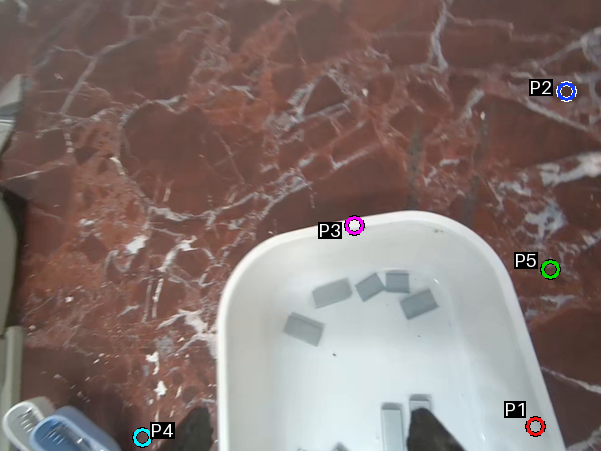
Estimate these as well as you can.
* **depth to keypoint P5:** 21.3 cm
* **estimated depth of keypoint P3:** 18.5 cm
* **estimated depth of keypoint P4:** 23.3 cm
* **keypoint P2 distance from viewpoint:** 25.4 cm
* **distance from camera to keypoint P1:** 14.2 cm
